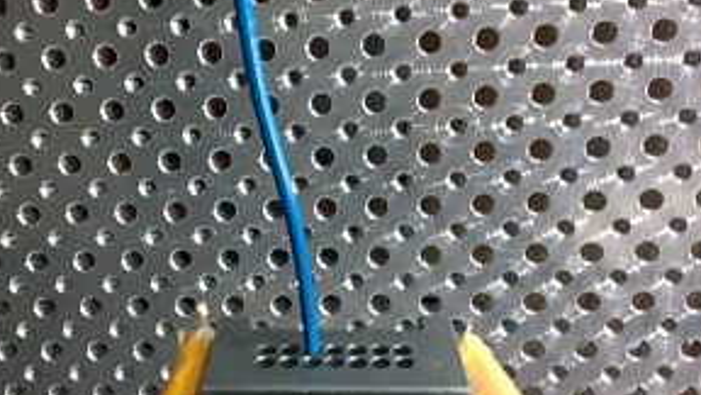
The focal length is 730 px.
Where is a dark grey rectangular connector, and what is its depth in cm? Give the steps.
Location: (383, 384)
Opposite edges: (205, 376), (466, 376)
Apparent size = 466 - 205 = 261 px
Actual size ≈ 4.0 cm
Distance = focal length * actual size / apparent size = 730 * 4.0 / 261 = 11.2 cm
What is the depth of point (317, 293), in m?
0.300
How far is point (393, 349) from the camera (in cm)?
11.9
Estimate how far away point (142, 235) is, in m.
0.295
